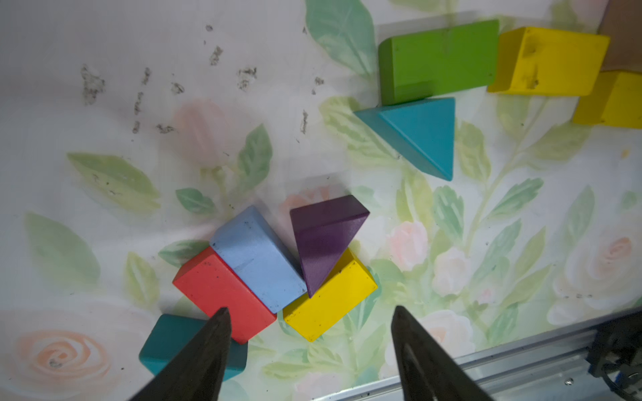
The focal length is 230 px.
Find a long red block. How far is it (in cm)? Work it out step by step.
Pixel: (206, 279)
Opposite edges: (206, 314), (241, 281)
Size in the image = √((241 − 206)² + (314 − 281)²) = 48 px
Real size ≈ 2.9 cm
Depth = focal length × real size ÷ size in the image = 230 × 2.9 ÷ 48 = 13.9 cm
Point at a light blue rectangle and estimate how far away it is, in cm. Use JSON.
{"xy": [246, 243], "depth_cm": 12.5}
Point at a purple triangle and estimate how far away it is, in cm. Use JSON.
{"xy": [326, 223], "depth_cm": 11.8}
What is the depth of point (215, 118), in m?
0.12
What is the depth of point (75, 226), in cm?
12.1
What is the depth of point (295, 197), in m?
0.14
